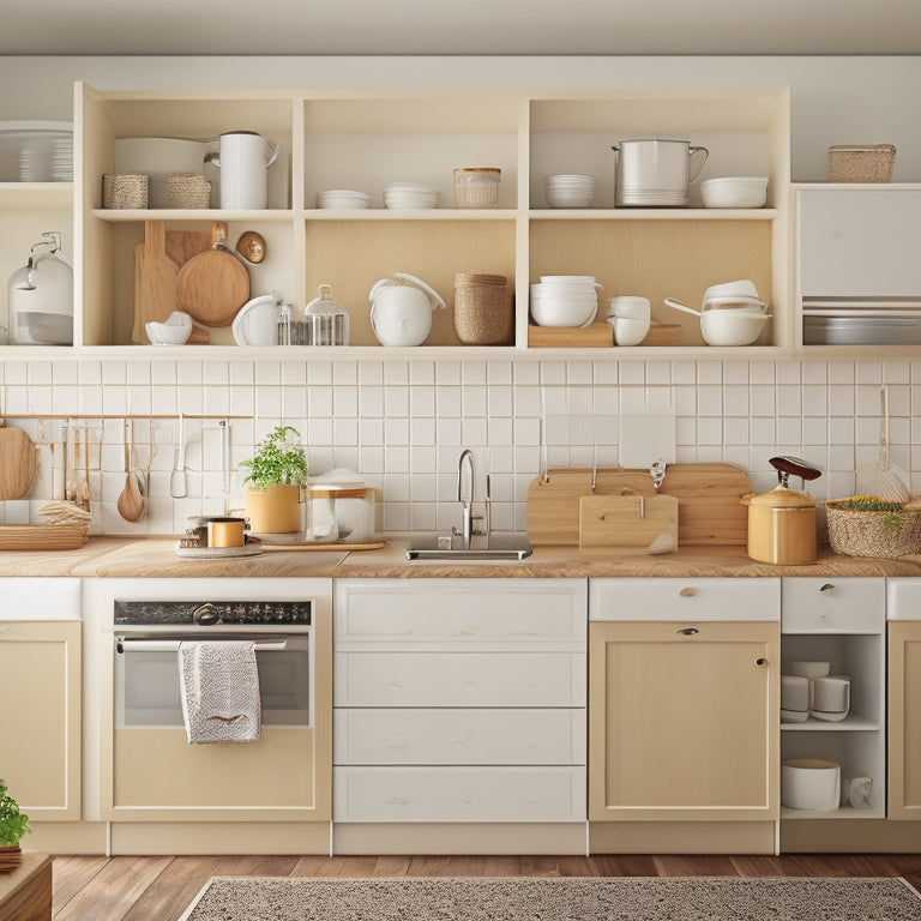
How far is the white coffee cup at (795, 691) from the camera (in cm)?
343.2
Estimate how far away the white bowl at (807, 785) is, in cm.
334.6
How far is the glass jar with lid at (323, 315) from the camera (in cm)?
362.5
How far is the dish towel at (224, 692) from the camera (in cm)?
318.6
